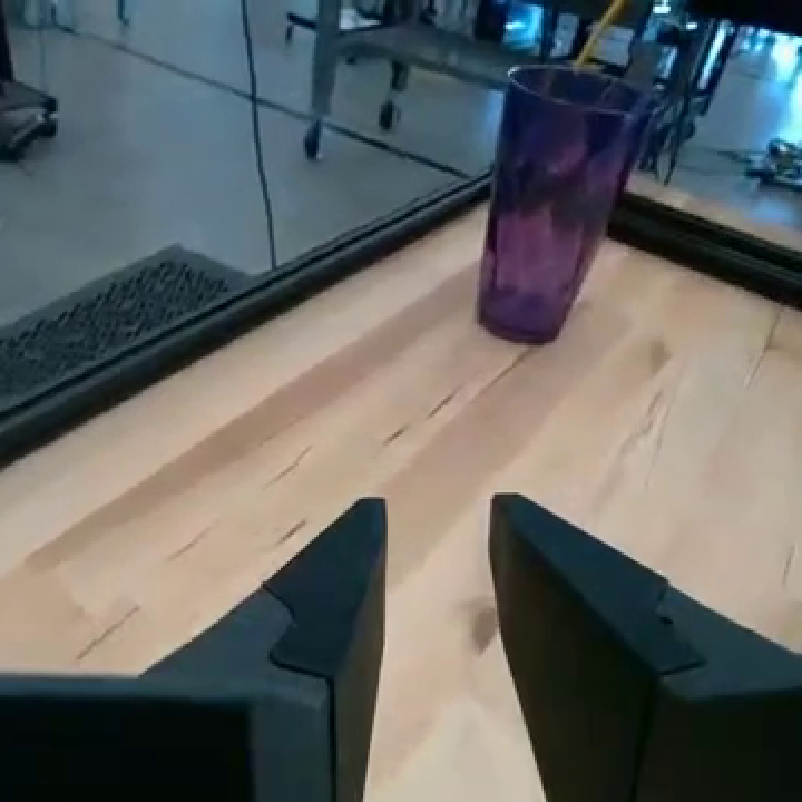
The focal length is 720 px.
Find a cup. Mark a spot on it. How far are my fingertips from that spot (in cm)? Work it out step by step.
Where the fingertips would meet: pixel (443, 535), depth: about 11.0 cm
Cup: pixel (553, 201), depth: about 42.1 cm
Forward = object depth - fingertip depth = 42.1 - 11.0 = 31.1 cm
Right of the fingertips: about 9.4 cm
Down from the fingertips: about -14.0 cm
Total distance = sqrt(forward^2 + right^2 + down^2) = sqrt(31.1^2 + 9.4^2 + (-14.0)^2) = 35.4 cm
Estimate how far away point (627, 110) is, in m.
0.43
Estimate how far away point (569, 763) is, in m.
0.08
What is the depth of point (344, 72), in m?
3.78
